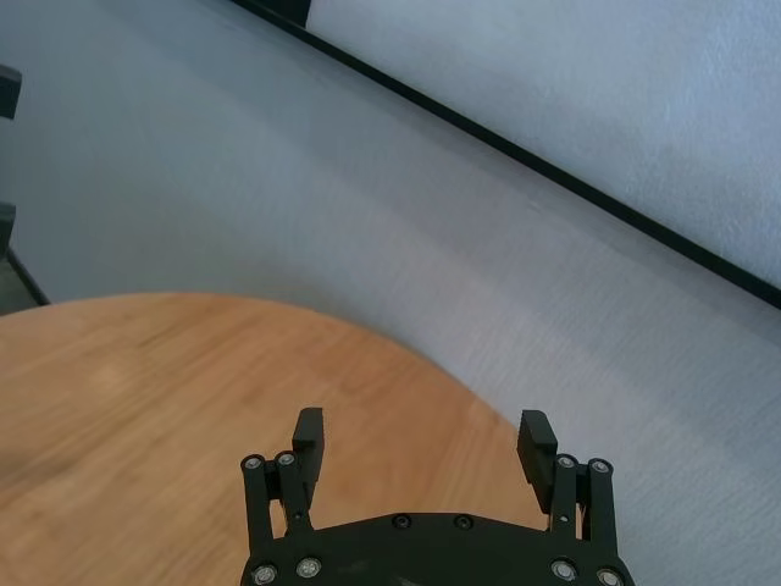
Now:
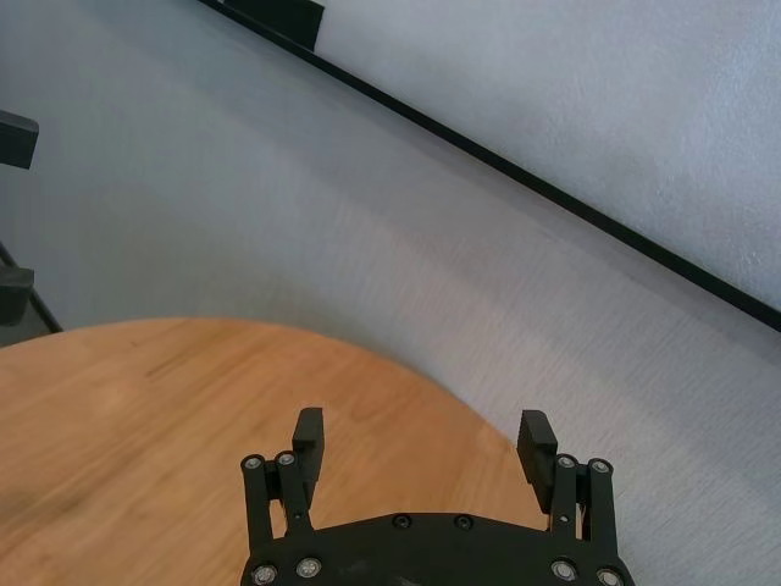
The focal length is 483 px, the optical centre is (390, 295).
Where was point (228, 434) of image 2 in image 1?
[220, 403]
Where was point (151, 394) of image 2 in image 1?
[144, 364]
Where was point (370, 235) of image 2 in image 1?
[362, 212]
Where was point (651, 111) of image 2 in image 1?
[636, 81]
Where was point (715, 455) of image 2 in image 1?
[698, 424]
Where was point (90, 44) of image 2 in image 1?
[84, 26]
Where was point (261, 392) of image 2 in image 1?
[253, 364]
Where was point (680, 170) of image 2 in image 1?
[664, 140]
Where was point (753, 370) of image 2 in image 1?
[735, 338]
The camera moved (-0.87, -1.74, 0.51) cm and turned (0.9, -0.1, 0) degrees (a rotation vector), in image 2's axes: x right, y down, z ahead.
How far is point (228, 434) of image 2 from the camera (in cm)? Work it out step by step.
Match in image 1: (220, 403)
Lens distortion: small
Corrected for the turn = (220, 403) rotated by (-0.9, 0.1, 0) degrees = (220, 411)
Disparity in y = 411 − 434 = -23 px
Pixels from centre = 411 − 295 = 116 px
Depth = (focal length × move down − pixels from centre × move ahead) / disparity = (483 × (-1.74) − 116 × 0.51) / (-23) = (-840.42 − 59.16) / (-23) = -899.58 / (-23) = 39.1 cm
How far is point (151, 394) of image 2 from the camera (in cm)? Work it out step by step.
Match in image 1: (144, 364)
Lens distortion: small
Corrected for the turn = (144, 364) rotated by (-0.9, 0.1, 0) degrees = (144, 372)
Disparity in y = 372 − 394 = -22 px
Pixels from centre = 372 − 295 = 77 px
Depth = (focal length × move down − pixels from centre × move ahead) / disparity = (483 × (-1.74) − 77 × 0.51) / (-22) = (-840.42 − 39.27) / (-22) = -879.69 / (-22) = 40.0 cm
